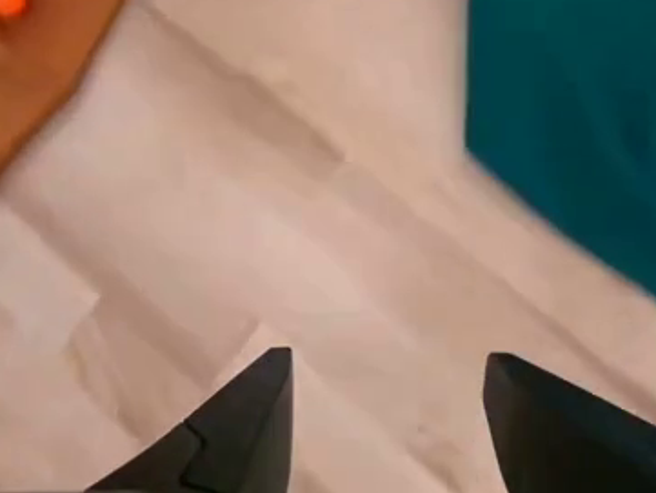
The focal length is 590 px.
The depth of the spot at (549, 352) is 10.8 in.
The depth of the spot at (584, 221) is 10.6 in.
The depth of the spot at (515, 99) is 10.9 in.
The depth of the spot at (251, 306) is 12.0 in.
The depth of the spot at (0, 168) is 13.3 in.
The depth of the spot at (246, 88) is 12.4 in.
